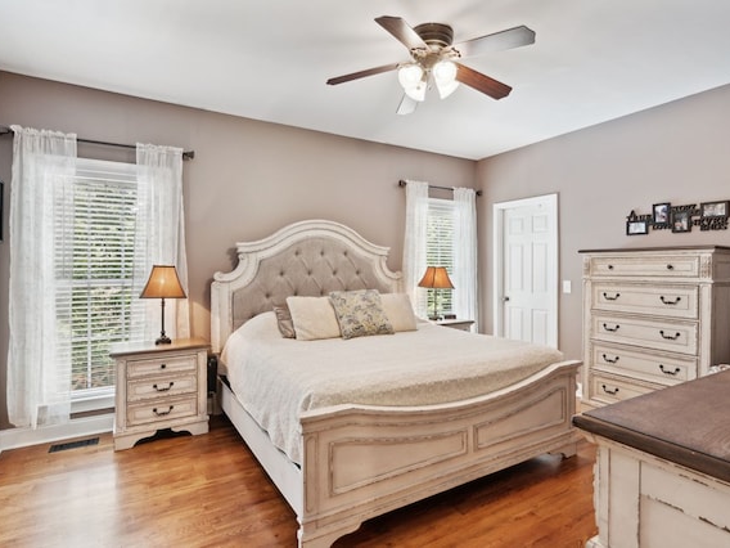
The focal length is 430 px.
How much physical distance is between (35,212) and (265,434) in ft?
7.34

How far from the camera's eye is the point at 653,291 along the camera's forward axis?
3109 mm

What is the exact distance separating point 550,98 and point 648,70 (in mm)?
671

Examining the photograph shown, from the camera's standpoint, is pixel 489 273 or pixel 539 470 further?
pixel 489 273

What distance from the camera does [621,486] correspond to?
0.76 m

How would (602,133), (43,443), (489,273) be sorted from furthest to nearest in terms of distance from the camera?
(489,273), (602,133), (43,443)

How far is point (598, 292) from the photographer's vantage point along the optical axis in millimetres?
3487

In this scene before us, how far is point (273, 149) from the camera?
13.1 feet

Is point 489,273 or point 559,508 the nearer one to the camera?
point 559,508

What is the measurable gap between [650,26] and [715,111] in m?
1.32

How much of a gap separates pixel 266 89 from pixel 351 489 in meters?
2.79

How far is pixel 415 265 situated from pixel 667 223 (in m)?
2.29

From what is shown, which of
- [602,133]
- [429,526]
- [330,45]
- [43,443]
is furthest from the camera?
[602,133]

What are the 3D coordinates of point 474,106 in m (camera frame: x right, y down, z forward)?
(0.91, -1.38, 3.50)

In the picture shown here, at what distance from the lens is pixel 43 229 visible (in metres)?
3.04

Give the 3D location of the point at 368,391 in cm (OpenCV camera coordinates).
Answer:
(2, 57, 207)

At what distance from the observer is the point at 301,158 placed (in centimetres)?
411

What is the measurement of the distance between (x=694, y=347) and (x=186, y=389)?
3.61m

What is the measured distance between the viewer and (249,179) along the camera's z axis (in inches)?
153

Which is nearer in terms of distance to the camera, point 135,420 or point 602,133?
point 135,420

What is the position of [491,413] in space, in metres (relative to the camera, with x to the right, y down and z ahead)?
(0.71, 0.79, 2.39)

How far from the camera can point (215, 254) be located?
3736mm

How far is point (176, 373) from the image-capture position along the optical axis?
3166 millimetres
